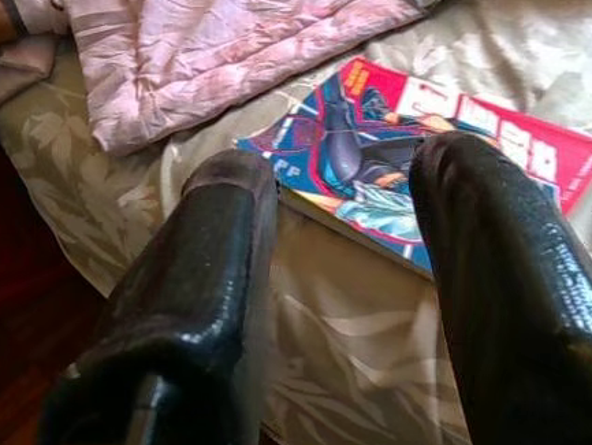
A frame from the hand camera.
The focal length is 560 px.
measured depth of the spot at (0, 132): 0.579 m
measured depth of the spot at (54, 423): 0.070 m
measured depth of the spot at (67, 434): 0.070 m
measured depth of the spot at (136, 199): 0.445 m
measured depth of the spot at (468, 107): 0.390 m
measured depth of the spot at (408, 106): 0.403 m
